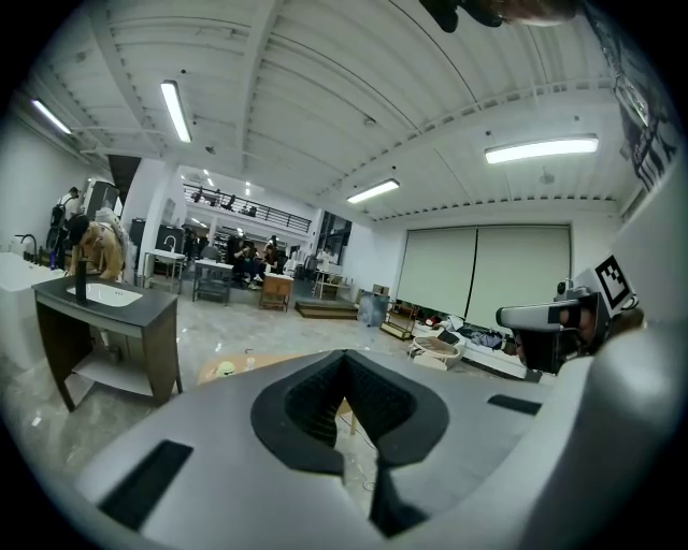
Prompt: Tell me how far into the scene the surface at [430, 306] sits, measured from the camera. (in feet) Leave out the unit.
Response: 10.9

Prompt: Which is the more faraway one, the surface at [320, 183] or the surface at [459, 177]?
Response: surface at [320, 183]

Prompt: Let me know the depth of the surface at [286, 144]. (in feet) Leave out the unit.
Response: 6.9

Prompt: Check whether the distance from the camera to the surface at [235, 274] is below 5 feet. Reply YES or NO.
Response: NO

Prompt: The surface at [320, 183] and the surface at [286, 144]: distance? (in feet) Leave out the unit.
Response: 3.8

